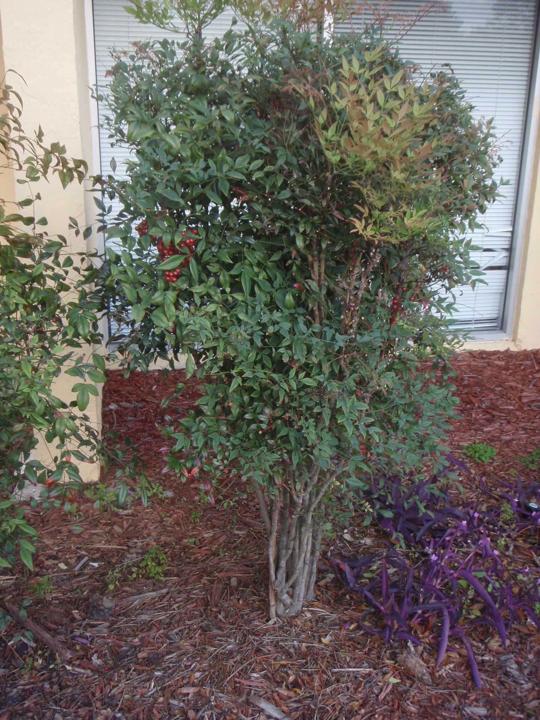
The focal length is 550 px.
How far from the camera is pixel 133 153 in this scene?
15.0 feet

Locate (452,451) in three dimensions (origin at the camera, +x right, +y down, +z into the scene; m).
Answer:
(1.26, 0.63, 3.81)

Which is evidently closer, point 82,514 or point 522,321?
point 82,514

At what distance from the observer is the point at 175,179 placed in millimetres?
1692

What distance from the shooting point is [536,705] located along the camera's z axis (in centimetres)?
207

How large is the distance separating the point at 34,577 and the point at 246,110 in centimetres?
234

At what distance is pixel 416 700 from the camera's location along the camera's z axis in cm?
207

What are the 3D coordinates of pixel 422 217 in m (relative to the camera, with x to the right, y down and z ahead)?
(0.49, -0.45, 1.77)

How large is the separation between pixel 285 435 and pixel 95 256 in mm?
972

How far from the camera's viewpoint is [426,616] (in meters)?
2.35

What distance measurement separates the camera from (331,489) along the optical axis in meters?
2.47

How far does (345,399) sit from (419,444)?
1.85 feet

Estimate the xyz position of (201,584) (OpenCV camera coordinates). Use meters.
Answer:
(-0.33, 1.07, 2.64)

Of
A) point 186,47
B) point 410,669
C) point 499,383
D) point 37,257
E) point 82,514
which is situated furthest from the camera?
point 499,383

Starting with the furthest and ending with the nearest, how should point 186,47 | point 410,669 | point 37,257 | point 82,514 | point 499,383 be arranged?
point 499,383 → point 82,514 → point 37,257 → point 410,669 → point 186,47

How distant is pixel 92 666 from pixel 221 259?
1687mm

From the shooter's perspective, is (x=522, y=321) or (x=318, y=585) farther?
(x=522, y=321)

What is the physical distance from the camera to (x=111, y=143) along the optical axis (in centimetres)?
188

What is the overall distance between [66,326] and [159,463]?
69.5 inches

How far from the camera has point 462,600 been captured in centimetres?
244

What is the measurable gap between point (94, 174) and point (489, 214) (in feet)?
11.7

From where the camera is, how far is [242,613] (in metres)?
2.45
